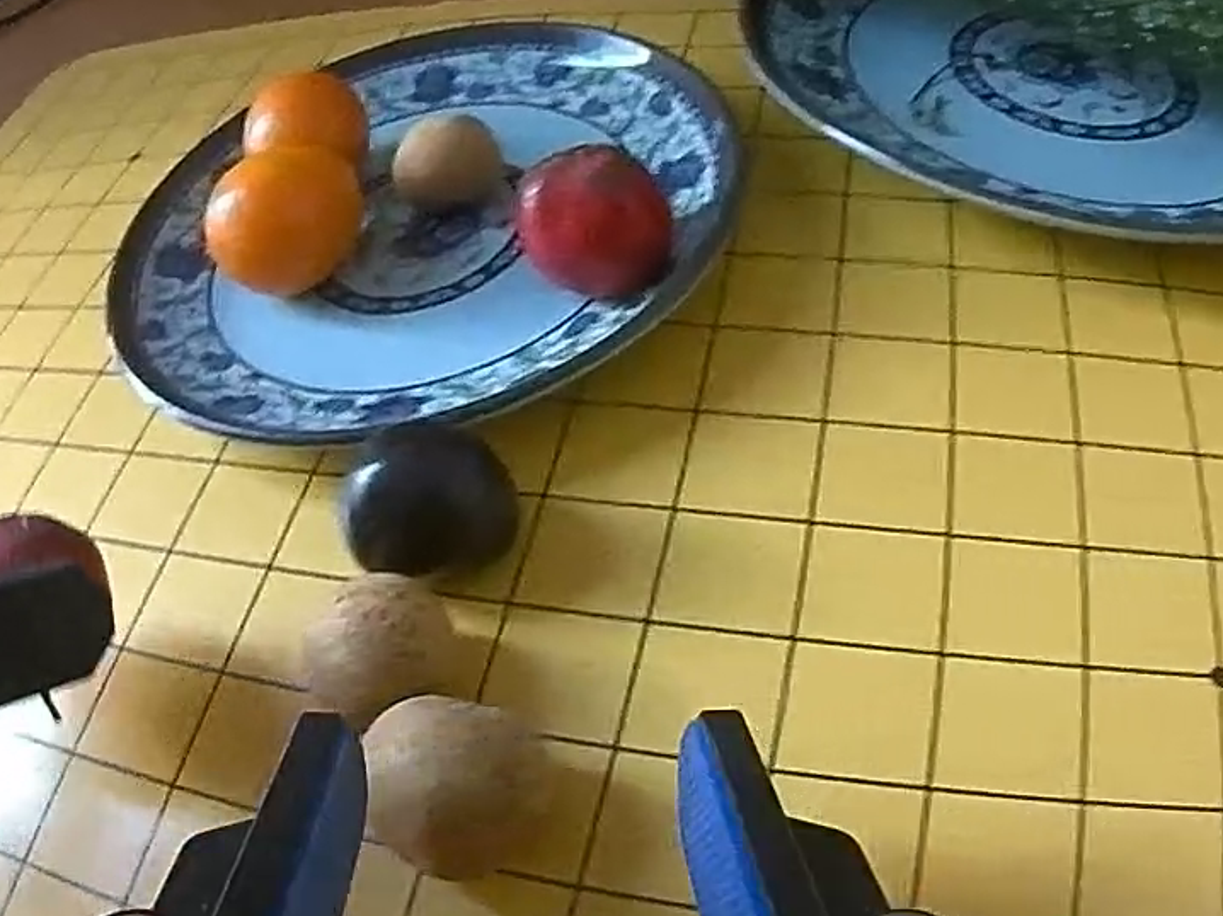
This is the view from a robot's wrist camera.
Who is nearer to the camera, the small brown fruit at 453,775 or the blue-patterned plate at 435,322? -> the small brown fruit
Could you tell me the width of the red apple at 595,222? -> around 0.029 m
Taking depth into account, what's the distance between the red apple at 595,222 and the small brown fruit at 453,775? -> around 0.104 m
